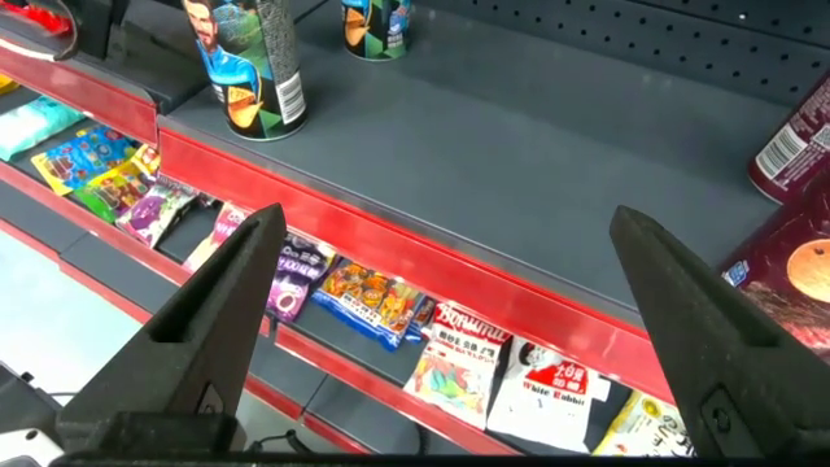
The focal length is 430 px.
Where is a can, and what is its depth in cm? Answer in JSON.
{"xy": [243, 27], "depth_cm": 25.3}
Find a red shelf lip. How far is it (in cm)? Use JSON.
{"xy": [610, 344], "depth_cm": 25.0}
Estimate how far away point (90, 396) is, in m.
0.066
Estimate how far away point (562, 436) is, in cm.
57.8
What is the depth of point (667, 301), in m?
0.096
